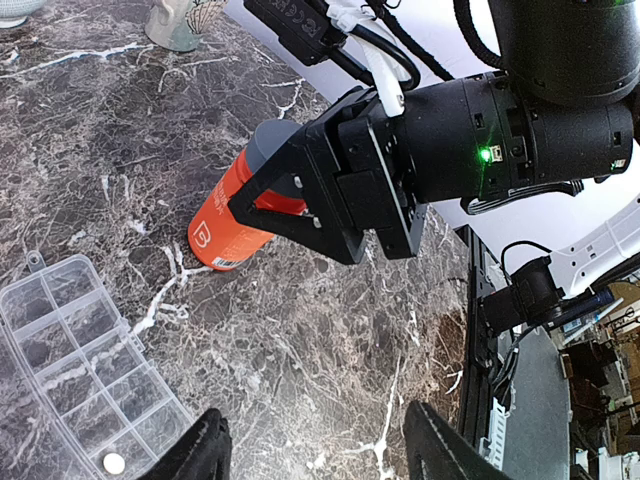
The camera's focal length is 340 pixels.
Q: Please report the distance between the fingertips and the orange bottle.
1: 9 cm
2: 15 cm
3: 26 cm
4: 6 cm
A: 2
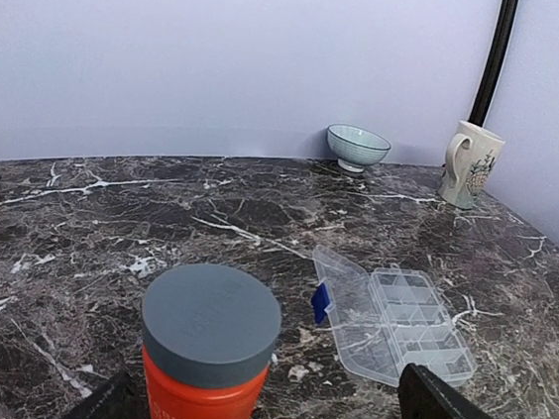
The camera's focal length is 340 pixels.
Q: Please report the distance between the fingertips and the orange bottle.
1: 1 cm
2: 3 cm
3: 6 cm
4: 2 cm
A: 2
